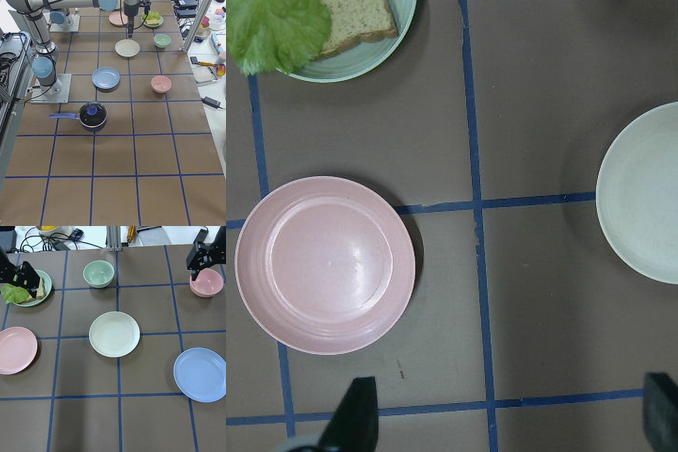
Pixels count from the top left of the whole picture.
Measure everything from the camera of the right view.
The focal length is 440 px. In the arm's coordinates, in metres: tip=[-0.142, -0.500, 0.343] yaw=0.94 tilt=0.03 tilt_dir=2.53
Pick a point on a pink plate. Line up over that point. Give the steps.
Pink plate: at (325, 265)
Going straight down, the gripper lands at: (484, 253)
Gap right in the picture ≈ -0.189 m
Gap up in the picture ≈ -0.011 m
Picture right, in the arm's axes = (cos(yaw), sin(yaw)) = (cos(0.94), sin(0.94)) = (0.590, 0.808)
Picture up, in the arm's axes = (-sin(yaw), cos(yaw)) = (-0.808, 0.590)
Move = gap right · picture right + gap up · picture up = -0.189 · (0.590, 0.808) + (-0.011) · (-0.808, 0.590) = (-0.103, -0.159) m
Goal = tip + move = (-0.142, -0.500) + (-0.103, -0.159) = (-0.245, -0.659) m
Length of the move = √((-0.103)² + (-0.159)²) = 0.189 m
Lined up before the move (within 0.02 m)? 0.189 ≥ 0.02, so no
